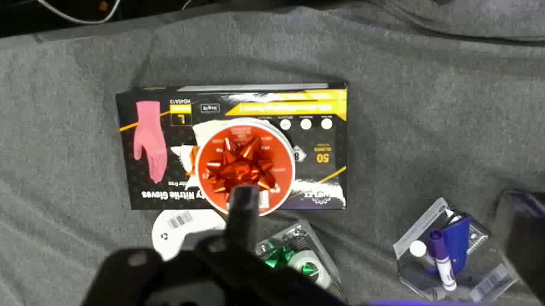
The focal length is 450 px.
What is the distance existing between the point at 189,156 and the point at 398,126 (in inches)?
9.20

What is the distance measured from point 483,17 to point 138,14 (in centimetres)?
97.2

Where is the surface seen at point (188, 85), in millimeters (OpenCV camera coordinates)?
(-95, -77, 513)

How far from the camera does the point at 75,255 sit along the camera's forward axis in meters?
0.592

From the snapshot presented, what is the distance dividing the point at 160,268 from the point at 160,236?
459 mm

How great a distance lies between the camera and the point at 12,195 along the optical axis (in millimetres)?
580

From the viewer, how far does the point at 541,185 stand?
1.637 feet

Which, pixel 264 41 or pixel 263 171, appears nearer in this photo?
pixel 263 171

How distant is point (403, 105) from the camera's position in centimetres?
49.2

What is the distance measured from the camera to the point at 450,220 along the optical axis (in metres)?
0.447

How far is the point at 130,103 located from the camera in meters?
0.469

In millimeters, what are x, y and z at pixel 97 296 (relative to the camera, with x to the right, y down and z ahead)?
(-38, 31, 99)

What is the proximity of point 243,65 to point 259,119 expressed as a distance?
0.081 meters

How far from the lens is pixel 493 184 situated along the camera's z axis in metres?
0.505

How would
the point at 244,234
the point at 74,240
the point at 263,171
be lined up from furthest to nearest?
the point at 74,240, the point at 263,171, the point at 244,234

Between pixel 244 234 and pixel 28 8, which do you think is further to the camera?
pixel 28 8

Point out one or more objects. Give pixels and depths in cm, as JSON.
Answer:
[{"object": "red bow", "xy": [240, 166], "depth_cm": 43.1}, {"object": "spool", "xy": [279, 145], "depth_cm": 43.3}]

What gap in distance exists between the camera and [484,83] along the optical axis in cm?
47.5
